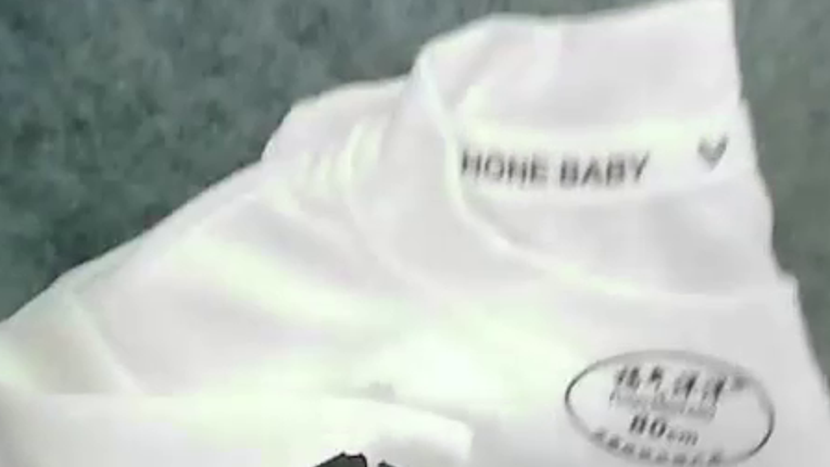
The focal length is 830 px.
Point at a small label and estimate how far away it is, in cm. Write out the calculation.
Location: (658, 408)
Opposite edges: (567, 410), (773, 410)
Size in the image = 773 − 567 = 206 px
Actual size ≈ 3.5 cm
Distance = focal length × actual size ÷ size in the image = 830 × 3.5 ÷ 206 = 14.1 cm
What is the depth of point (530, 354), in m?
0.143
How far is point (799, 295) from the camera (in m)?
0.156
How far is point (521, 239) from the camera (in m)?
0.137
